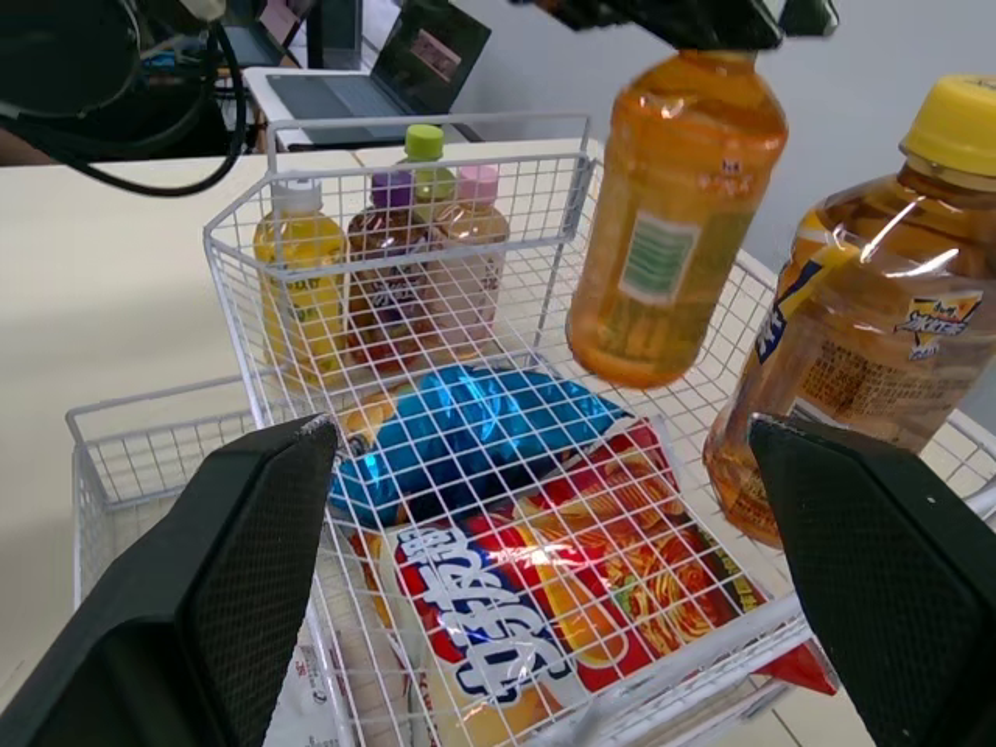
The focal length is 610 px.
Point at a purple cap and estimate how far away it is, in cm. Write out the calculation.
Position in the image: (392, 190)
Opposite edges: (372, 189), (413, 189)
Size in the image = 413 - 372 = 41 px
True size ~ 2.5 cm
Distance = focal length * true size / size in the image = 610 * 2.5 / 41 = 37.2 cm
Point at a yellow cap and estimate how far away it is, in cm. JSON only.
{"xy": [953, 133], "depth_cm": 16.6}
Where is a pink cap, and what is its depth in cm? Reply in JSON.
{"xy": [475, 179], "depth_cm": 39.7}
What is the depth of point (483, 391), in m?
0.32
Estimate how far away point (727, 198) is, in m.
0.21
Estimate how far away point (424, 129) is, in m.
0.36
